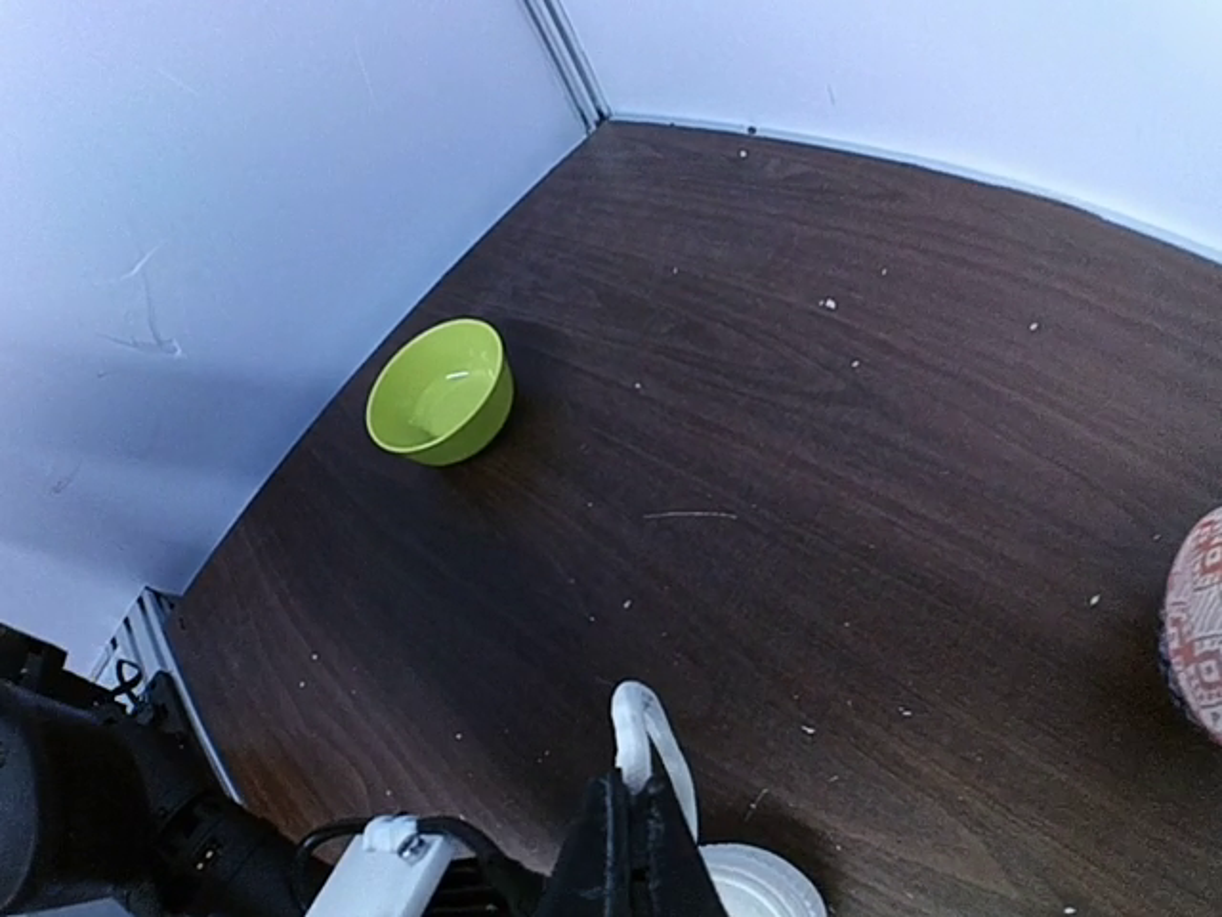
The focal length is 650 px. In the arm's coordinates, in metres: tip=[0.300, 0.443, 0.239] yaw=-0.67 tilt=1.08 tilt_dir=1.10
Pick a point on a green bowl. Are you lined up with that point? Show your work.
Green bowl: pixel (440, 394)
Where the gripper would land, going straight down: (631, 801)
Offset right in the image ≈ -0.219 m
Offset up in the image ≈ 0.312 m
Image right, in the arm's axes = (cos(yaw), sin(yaw)) = (cos(-0.67), sin(-0.67)) = (0.784, -0.621)
Image up, in the arm's axes = (-sin(yaw), cos(yaw)) = (0.621, 0.784)
Move = offset right × image right + offset up × image up = -0.219 × (0.784, -0.621) + 0.312 × (0.621, 0.784) = (0.022, 0.381) m
Target = tip + move = (0.300, 0.443) + (0.022, 0.381) = (0.322, 0.824) m
Distance to move = √(0.022² + 0.381²) = 0.382 m
Lined up (within 0.02 m)? 0.382 ≥ 0.02, so no
